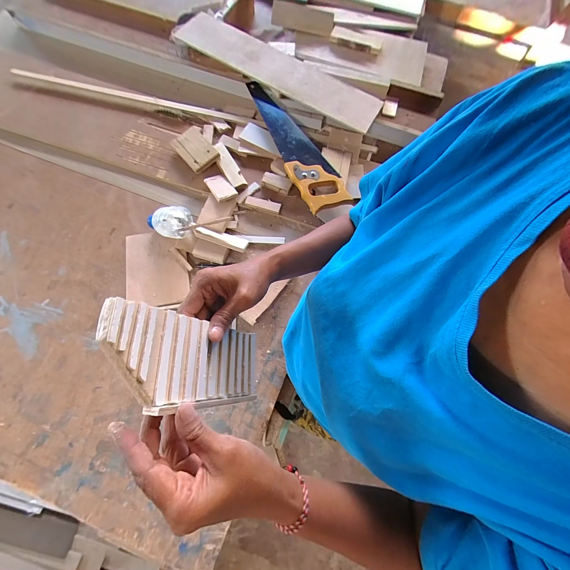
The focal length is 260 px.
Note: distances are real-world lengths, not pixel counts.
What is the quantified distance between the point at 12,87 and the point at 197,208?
0.653m

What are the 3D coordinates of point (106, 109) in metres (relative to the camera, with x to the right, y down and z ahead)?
(-0.493, -0.486, 0.723)

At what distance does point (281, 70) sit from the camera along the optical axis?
0.723m

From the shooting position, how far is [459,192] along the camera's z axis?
201mm

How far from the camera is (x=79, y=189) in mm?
621

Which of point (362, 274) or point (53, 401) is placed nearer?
point (362, 274)

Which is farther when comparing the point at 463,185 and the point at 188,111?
the point at 188,111

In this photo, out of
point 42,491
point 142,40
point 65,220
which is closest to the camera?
point 42,491

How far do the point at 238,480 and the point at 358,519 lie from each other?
139mm

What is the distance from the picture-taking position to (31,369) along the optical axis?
0.491 meters

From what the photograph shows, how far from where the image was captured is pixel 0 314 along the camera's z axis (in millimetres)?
526

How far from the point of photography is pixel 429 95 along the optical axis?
72.2 centimetres

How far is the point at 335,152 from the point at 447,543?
689 mm

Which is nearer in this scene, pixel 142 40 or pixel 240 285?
pixel 240 285

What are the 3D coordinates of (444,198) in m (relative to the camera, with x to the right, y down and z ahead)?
(0.126, -0.068, 0.207)

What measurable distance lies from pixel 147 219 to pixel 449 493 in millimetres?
658

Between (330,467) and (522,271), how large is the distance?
1332 millimetres

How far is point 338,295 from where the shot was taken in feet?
0.936

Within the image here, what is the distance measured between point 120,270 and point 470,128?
2.022ft

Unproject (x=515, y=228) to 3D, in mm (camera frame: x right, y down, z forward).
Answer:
(146, -36, 166)

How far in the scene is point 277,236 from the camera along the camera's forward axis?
0.589m

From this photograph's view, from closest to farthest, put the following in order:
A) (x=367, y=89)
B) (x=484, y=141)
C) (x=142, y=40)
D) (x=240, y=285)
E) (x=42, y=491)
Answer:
(x=484, y=141), (x=240, y=285), (x=42, y=491), (x=367, y=89), (x=142, y=40)

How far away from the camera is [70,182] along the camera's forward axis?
24.65 inches
